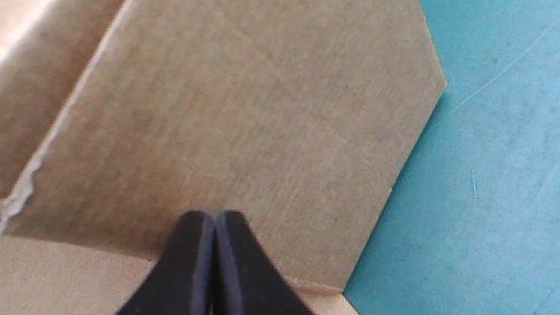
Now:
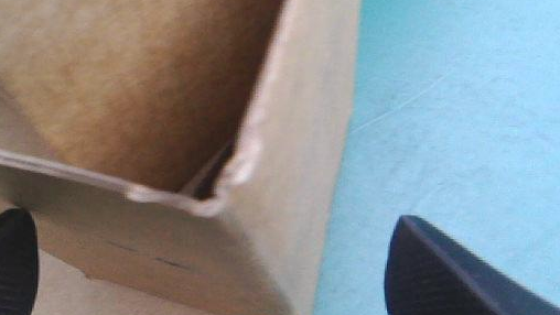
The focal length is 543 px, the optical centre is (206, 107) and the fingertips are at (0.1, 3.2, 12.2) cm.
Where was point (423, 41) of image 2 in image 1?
out of view
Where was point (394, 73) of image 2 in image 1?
[491, 33]
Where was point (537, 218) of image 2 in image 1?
out of view
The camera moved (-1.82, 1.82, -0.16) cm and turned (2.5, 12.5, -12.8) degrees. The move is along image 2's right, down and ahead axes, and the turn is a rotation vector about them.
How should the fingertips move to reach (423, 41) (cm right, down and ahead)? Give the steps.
In image 1: out of view, so can't triangulate
Estimated depth: about 27.9 cm
Right of the camera = (x - centre x) * depth / focal length = (423 - 206) * 27.9 / 543 = 11.1 cm
Down from the camera = (y - centre y) * depth / focal length = (41 - 107) * 27.9 / 543 = -3.4 cm
From the fingertips = (right, down, depth) - fingertips = (11.1, -3.4, 27.9) - (0.1, 3.2, 12.2) = (11.0, -6.6, 15.7) cm
Would closing now pinch that exact spot? no
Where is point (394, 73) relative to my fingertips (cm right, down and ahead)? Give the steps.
In image 1: (491, 33)
Lens distortion: small
Corrected for the turn = (491, 33) rotated by (-2.5, -12.5, 12.8) degrees = (359, 109)
Parallax in y = 109 - 73 = 36 px
Pixels from centre = 109 - 107 = 2 px
Depth = (focal length * move down - pixels from centre * move ahead) / parallax = (543 * 1.82 - 2 * (-0.16)) / 36 = (988.26 - (-0.32)) / 36 = 988.58 / 36 = 27.5 cm
Right of the camera = (x - centre x) * depth / focal length = (394 - 206) * 27.5 / 543 = 9.5 cm
Down from the camera = (y - centre y) * depth / focal length = (73 - 107) * 27.5 / 543 = -1.7 cm
From the fingertips = (right, down, depth) - fingertips = (9.5, -1.7, 27.5) - (0.1, 3.2, 12.2) = (9.4, -4.9, 15.3) cm
Would closing now pinch that exact spot? no
